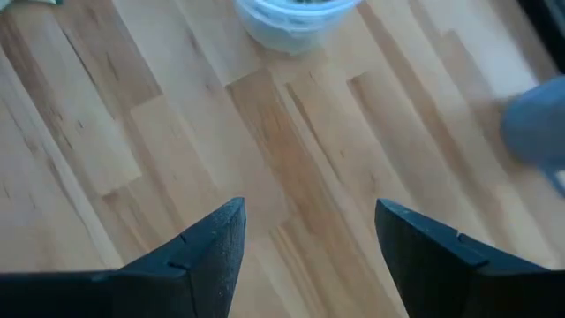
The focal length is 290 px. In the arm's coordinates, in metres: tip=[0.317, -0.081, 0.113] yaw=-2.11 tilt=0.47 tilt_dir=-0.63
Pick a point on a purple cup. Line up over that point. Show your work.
Purple cup: at (538, 132)
Going straight down, the gripper lands at: (293, 200)
Offset right in the image ≈ 0.188 m
Offset up in the image ≈ 0.052 m
Image right, in the arm's axes = (cos(yaw), sin(yaw)) = (cos(-2.11), sin(-2.11)) = (-0.513, -0.858)
Image up, in the arm's axes = (-sin(yaw), cos(yaw)) = (0.858, -0.513)
Move = offset right · image right + offset up · image up = 0.188 · (-0.513, -0.858) + 0.052 · (0.858, -0.513) = (-0.052, -0.188) m
Target = tip + move = (0.317, -0.081) + (-0.052, -0.188) = (0.265, -0.269) m
Distance to move = √((-0.052)² + (-0.188)²) = 0.195 m
Lined up to begin with (within 0.02 m)? 0.195 ≥ 0.02, so no
